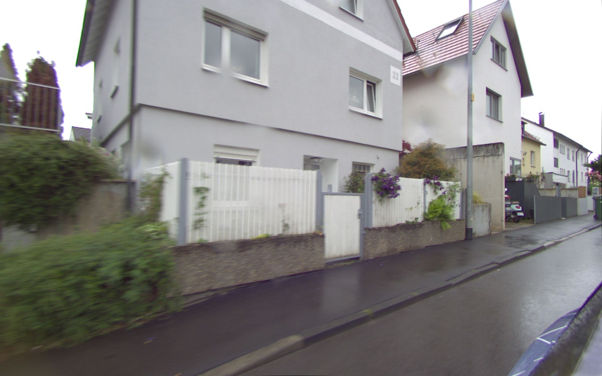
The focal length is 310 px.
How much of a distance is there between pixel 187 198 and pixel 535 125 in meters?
43.1

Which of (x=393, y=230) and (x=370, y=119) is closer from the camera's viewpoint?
(x=393, y=230)

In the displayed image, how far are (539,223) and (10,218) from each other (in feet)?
51.9

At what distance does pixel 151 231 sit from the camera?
159 inches

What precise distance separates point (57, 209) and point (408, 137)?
14.9m

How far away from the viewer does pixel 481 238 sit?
863 cm

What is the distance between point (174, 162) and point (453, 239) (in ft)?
22.3

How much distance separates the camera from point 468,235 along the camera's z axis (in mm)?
8428

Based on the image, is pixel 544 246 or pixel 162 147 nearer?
pixel 162 147

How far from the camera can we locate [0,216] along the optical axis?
4.38 meters

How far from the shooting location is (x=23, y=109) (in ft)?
23.8

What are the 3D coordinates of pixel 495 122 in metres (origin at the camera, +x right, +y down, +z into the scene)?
(9.58, -2.86, 15.01)

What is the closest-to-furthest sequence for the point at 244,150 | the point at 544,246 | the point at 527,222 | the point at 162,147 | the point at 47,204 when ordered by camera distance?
the point at 47,204, the point at 162,147, the point at 244,150, the point at 544,246, the point at 527,222

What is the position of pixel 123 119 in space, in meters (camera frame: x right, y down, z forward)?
(-3.77, -1.37, 6.78)

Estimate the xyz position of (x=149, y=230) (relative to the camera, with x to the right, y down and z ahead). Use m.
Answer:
(-1.91, 0.57, 4.03)

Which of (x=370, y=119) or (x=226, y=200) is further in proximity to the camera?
(x=370, y=119)

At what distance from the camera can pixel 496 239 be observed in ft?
27.8

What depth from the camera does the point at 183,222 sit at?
3790 mm

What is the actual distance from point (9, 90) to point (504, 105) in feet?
63.1

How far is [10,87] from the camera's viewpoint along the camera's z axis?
22.7 feet

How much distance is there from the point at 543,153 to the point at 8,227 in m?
36.1

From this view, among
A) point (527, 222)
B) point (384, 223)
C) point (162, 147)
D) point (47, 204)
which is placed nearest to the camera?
point (47, 204)

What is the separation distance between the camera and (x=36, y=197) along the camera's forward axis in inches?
182
